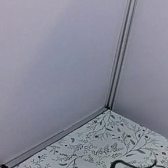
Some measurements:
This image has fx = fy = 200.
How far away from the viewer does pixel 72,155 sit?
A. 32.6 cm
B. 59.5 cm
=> B
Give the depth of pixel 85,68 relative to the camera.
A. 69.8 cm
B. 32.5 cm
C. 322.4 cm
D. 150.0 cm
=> A
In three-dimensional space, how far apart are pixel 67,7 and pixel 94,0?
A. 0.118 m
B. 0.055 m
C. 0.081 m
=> A
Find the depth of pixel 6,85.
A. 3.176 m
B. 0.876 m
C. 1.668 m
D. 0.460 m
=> D
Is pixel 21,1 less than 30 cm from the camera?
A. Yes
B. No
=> B
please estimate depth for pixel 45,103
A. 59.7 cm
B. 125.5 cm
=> A
